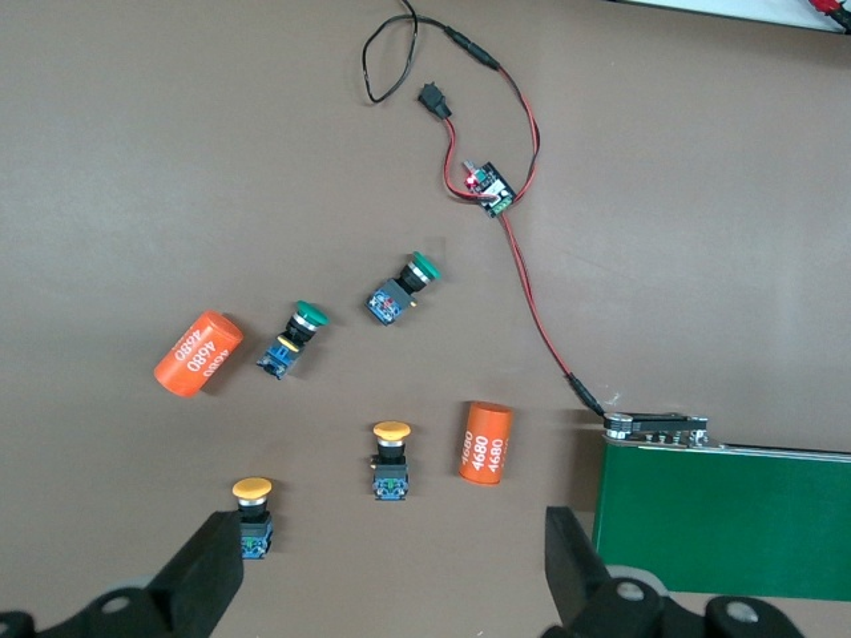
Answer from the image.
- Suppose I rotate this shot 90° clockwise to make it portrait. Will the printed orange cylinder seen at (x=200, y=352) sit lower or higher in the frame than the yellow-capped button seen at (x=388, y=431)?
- Higher
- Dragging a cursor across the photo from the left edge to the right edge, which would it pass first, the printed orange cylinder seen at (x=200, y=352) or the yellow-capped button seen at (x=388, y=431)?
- The printed orange cylinder
